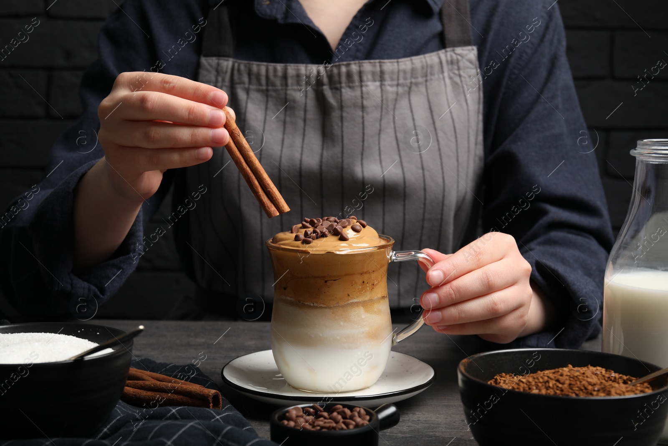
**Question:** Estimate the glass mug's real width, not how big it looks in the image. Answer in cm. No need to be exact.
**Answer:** 10cm

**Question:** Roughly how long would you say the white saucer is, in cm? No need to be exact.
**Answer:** 15cm

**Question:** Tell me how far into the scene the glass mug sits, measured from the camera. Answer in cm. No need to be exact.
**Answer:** 64cm

